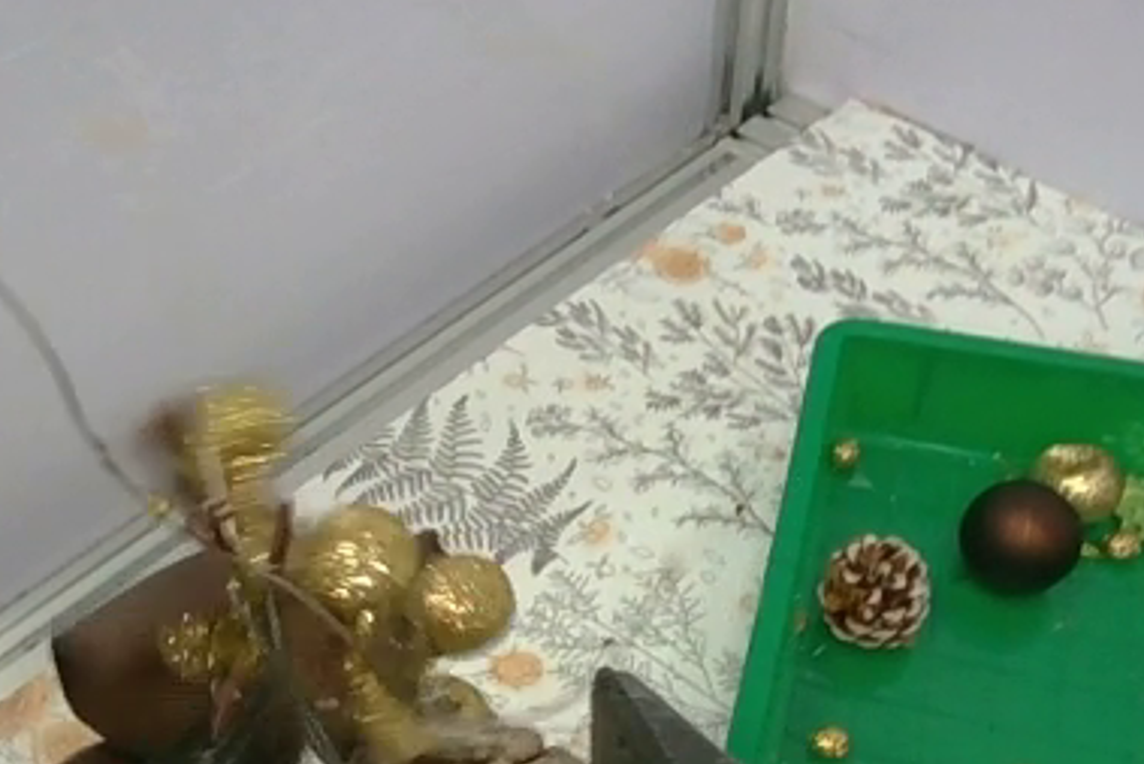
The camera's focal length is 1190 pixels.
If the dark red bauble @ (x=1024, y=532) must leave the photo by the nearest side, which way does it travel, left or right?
right

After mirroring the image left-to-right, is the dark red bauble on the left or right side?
left

